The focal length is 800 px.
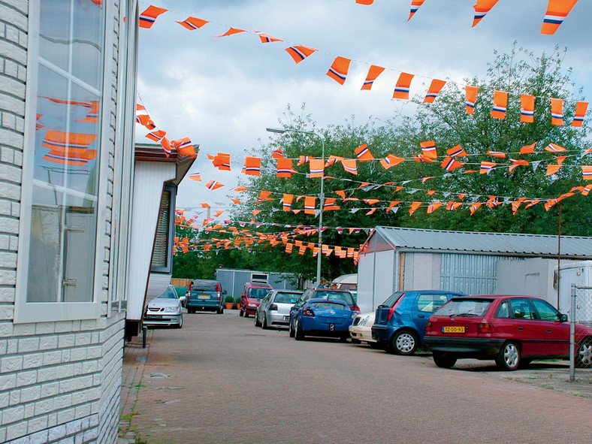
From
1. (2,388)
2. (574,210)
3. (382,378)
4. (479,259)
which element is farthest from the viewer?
(574,210)

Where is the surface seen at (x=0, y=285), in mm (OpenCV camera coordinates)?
(-1443, 308, 3916)

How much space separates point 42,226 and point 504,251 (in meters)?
24.2

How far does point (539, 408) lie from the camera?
1046 centimetres

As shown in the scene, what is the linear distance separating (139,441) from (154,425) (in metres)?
1.10

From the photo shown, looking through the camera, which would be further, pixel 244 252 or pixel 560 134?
pixel 244 252

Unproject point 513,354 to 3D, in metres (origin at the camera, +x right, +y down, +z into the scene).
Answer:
(4.22, 2.57, 15.57)

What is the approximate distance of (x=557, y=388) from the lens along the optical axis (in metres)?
13.0

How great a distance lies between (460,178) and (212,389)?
27.5 metres

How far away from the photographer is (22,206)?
410cm

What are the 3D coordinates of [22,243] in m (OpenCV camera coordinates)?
(-1.39, 0.11, 4.09)

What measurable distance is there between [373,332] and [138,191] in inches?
339

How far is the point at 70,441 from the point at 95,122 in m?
2.02

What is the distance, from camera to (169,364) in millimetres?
15328

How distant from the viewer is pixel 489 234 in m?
29.0

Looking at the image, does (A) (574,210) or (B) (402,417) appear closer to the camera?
(B) (402,417)

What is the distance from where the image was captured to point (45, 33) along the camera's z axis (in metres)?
4.38

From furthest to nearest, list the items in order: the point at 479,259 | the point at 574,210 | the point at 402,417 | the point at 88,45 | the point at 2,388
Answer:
the point at 574,210 > the point at 479,259 > the point at 402,417 > the point at 88,45 > the point at 2,388

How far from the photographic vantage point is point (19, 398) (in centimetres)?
415

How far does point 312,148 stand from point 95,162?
4043 cm

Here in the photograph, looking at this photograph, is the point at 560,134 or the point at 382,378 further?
the point at 560,134

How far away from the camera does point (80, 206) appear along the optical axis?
16.3 feet

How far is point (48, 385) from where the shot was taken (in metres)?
4.50
